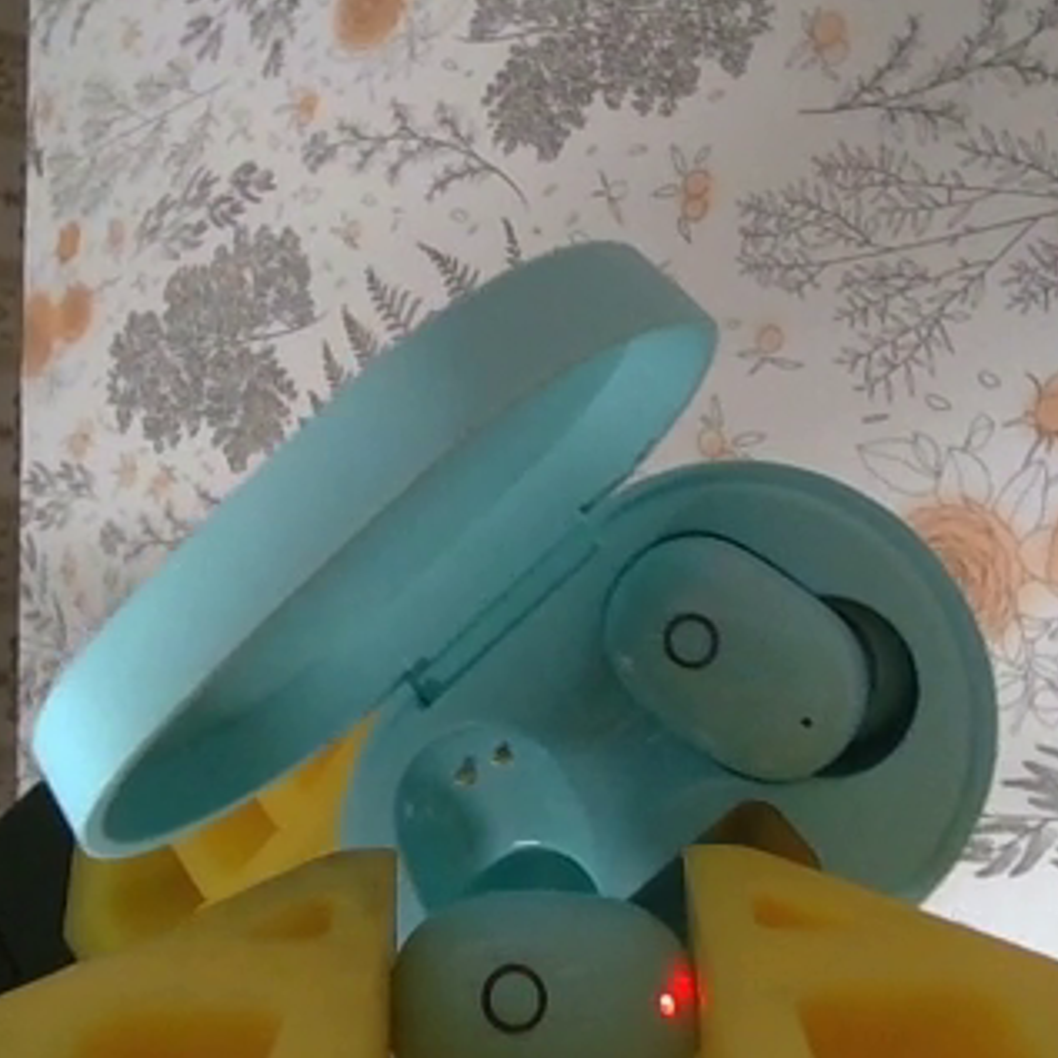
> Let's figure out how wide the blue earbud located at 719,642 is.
0.6 inches
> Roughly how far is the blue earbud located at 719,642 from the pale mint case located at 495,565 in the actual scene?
0.8 inches
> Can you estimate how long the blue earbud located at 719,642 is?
0.8 inches
